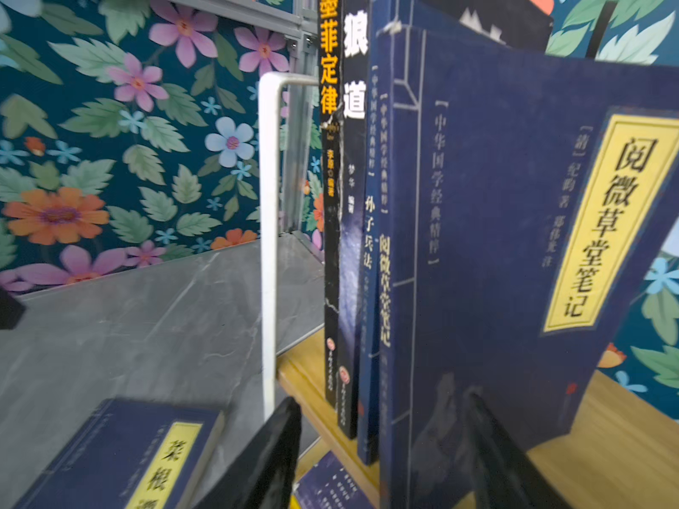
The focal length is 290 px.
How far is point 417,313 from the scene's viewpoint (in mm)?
99

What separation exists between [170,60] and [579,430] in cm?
64.0

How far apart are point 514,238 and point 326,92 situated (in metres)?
0.090

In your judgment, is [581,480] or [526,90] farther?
[581,480]

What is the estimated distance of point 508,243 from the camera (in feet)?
0.340

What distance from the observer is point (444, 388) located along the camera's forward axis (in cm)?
11.4

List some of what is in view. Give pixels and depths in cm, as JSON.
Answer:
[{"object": "navy book", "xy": [504, 221], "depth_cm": 10.0}, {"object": "shelf", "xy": [637, 440], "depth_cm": 17.3}]

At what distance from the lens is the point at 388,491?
11.7 cm

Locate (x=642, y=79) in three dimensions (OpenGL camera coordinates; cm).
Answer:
(10.5, 5.8, -8.4)

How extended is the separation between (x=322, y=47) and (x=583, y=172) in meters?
0.108

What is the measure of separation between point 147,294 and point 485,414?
0.534 metres

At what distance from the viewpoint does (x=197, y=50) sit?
0.479 meters

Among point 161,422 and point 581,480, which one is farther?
point 161,422

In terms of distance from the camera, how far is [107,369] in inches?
15.61

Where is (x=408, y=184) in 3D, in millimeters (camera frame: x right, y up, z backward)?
(22, 20, -86)

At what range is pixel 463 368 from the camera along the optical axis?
0.116m

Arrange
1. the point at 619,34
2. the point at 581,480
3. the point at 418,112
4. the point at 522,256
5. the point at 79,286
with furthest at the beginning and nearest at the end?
the point at 79,286
the point at 619,34
the point at 581,480
the point at 522,256
the point at 418,112

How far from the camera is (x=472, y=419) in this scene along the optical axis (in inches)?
3.37
